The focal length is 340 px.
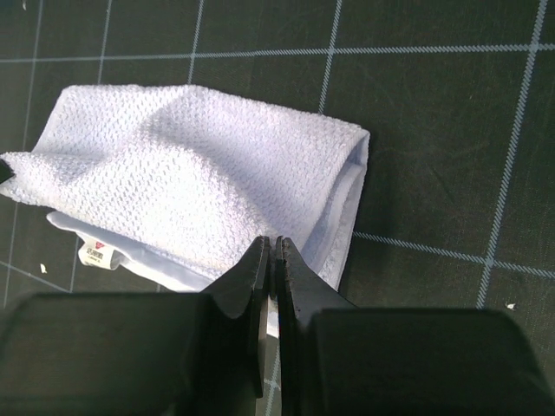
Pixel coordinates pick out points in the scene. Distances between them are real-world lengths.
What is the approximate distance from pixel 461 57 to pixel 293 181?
111mm

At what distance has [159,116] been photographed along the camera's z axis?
0.755 feet

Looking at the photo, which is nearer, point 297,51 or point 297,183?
point 297,183

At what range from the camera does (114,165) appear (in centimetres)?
20.1

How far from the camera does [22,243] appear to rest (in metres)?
0.347

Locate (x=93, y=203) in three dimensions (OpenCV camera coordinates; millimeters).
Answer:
(-110, -3, 200)

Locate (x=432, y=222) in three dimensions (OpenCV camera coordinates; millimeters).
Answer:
(83, 8, 183)

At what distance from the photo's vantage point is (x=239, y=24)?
23.9cm

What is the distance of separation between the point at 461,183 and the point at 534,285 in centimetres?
6.0

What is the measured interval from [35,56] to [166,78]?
0.185 m

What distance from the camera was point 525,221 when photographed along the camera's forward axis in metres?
0.165

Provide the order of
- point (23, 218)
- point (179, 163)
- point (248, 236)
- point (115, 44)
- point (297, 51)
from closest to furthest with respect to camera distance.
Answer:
1. point (248, 236)
2. point (179, 163)
3. point (297, 51)
4. point (115, 44)
5. point (23, 218)

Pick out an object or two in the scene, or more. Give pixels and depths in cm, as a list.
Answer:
- white towel [192, 182]: 18.3 cm

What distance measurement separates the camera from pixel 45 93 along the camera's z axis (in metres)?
0.335

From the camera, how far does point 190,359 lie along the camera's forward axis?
0.039 m

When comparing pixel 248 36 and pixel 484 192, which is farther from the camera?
pixel 248 36

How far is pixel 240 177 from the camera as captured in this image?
20.5 cm
